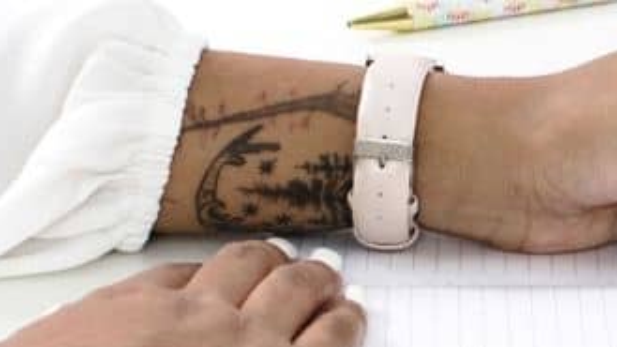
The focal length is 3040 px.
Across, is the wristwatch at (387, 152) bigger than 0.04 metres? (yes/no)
no

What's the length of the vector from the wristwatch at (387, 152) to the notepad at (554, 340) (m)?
0.110

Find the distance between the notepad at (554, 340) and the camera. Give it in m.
0.831

